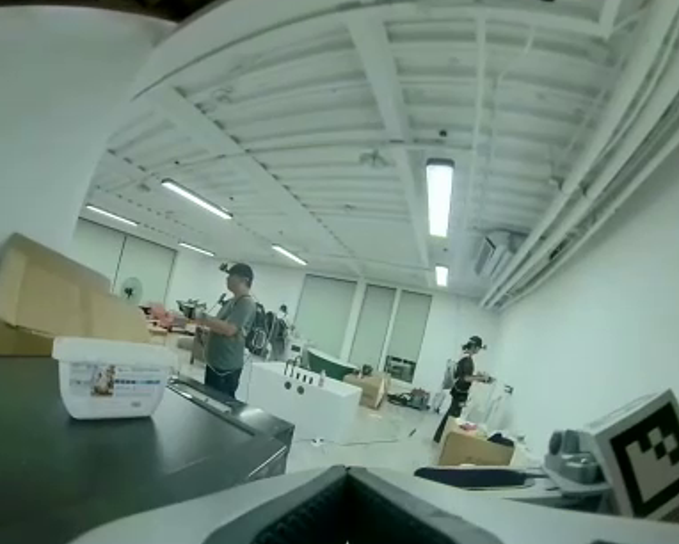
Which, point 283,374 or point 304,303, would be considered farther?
point 304,303

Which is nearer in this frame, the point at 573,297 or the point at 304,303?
the point at 573,297

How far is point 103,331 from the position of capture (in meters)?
0.69

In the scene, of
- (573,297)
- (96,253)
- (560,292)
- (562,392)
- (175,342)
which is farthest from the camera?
(175,342)

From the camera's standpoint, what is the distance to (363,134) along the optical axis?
7.232 ft

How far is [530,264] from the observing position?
2.60m

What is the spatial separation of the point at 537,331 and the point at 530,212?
1.40 m

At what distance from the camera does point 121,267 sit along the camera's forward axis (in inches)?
173.68

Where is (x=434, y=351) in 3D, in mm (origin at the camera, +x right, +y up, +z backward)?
(1653, -1315, -4317)

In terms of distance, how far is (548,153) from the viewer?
65.66 inches

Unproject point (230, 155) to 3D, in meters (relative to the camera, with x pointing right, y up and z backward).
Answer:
(-1.106, 1.239, -2.686)

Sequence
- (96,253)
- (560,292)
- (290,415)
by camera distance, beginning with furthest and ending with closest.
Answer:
(96,253) → (290,415) → (560,292)

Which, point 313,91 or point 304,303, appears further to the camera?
point 304,303

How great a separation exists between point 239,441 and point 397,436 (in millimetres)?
3639

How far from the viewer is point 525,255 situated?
248.4cm

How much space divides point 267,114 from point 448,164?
4.967ft

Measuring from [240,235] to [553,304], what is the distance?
502.6 centimetres

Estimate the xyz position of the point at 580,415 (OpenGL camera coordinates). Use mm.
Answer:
(1758, -917, -1345)

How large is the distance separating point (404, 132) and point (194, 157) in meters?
2.50

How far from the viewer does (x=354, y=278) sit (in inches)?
193.59

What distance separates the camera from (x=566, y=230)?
177.3 centimetres

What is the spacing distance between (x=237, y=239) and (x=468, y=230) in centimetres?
395.6

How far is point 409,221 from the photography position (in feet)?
11.58
